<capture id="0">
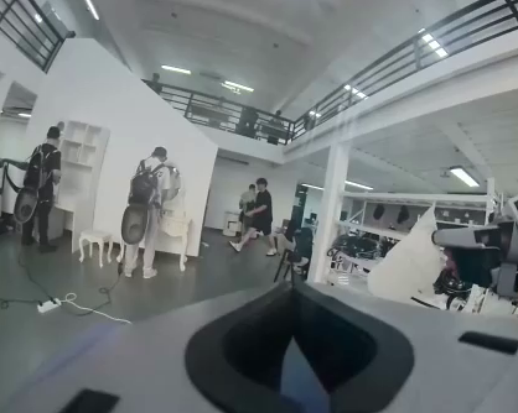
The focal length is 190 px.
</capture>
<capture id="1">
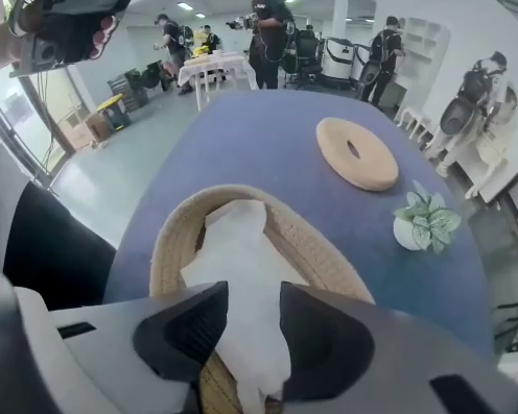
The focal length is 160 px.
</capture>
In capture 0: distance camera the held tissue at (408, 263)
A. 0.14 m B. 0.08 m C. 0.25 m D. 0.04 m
C

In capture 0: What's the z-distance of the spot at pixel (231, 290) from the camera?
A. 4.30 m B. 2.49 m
B

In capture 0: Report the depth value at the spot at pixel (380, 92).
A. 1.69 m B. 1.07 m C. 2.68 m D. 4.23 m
A

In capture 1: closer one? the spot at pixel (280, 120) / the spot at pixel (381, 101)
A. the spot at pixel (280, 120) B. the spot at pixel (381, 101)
A

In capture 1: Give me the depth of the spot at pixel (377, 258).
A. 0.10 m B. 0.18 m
B

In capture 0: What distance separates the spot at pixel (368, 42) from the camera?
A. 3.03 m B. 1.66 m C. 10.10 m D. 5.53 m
A

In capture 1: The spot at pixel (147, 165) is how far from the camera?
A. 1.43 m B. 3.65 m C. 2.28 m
A

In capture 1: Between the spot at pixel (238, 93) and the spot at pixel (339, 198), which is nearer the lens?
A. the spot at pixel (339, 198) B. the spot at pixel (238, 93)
A

